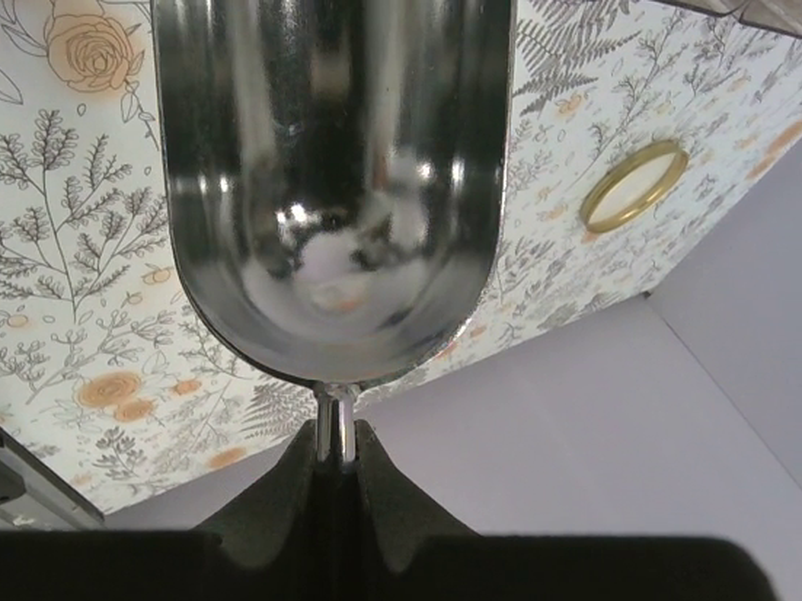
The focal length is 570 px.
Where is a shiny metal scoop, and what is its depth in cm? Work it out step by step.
Location: (336, 127)
Opposite edges: (172, 231), (498, 231)
Span in pixels = 498 − 172 = 326 px
True span ≈ 6.6 cm
Distance from the camera = focal length × true span ÷ span in pixels = 570 × 6.6 ÷ 326 = 11.5 cm
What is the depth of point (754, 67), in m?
0.377
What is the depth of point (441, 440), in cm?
64.8
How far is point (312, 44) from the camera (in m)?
0.103
